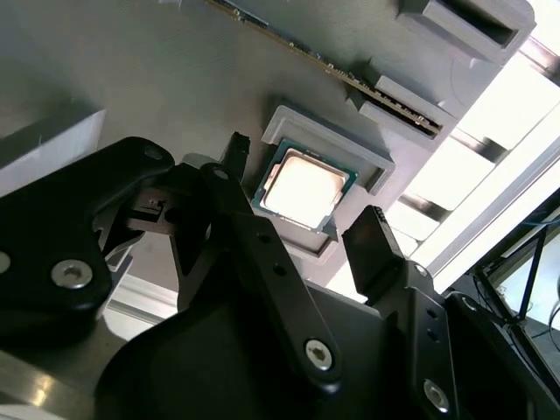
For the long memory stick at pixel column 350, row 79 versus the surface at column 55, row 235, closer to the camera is the surface at column 55, row 235.
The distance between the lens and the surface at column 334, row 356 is 7 centimetres.
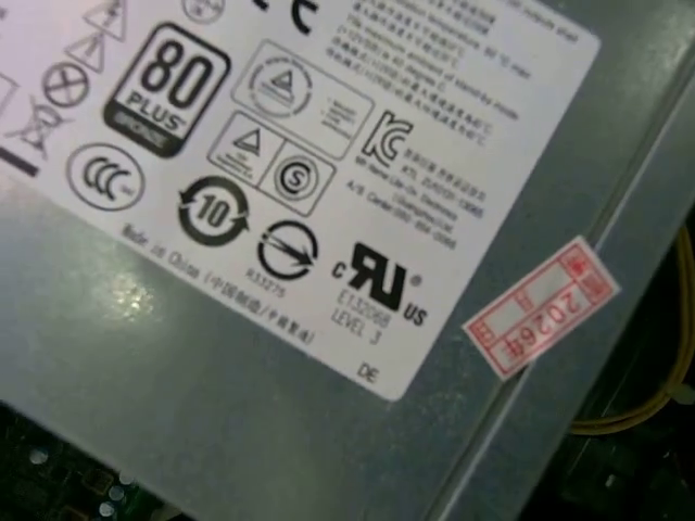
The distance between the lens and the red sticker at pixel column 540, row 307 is 4 centimetres.
